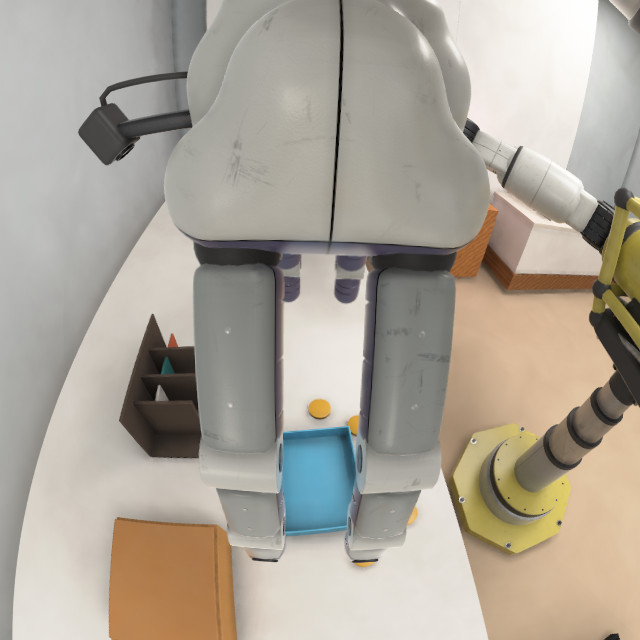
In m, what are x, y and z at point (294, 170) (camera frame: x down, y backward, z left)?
(-0.032, -0.066, 0.006)

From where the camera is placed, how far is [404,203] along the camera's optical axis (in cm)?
7.3

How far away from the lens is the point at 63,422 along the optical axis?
472 millimetres

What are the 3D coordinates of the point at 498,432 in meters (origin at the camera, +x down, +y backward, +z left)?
(0.496, -1.235, -0.787)

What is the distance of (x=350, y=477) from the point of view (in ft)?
1.482

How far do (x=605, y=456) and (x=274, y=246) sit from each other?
1.940 metres

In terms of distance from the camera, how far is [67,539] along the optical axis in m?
0.319

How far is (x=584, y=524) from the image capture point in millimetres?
892

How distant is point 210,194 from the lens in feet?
0.237

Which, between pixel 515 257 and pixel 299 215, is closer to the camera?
pixel 299 215

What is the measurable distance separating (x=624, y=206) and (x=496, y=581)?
1.252m

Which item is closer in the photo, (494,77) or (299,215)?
(299,215)

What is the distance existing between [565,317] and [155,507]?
2551 mm

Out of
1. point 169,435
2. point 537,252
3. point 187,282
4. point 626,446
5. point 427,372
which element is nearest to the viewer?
point 427,372

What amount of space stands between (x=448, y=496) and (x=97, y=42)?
5.216 ft

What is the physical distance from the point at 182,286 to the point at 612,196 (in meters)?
4.033

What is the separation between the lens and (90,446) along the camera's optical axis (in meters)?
0.448

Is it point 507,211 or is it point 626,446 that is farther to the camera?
point 507,211

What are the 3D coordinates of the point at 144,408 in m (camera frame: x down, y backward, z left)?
(0.132, -0.426, 0.261)

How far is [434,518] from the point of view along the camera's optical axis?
401mm

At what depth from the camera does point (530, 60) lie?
133.2cm

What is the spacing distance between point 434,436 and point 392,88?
0.338 feet

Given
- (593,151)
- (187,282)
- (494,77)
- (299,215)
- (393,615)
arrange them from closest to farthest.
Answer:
(299,215), (393,615), (187,282), (494,77), (593,151)
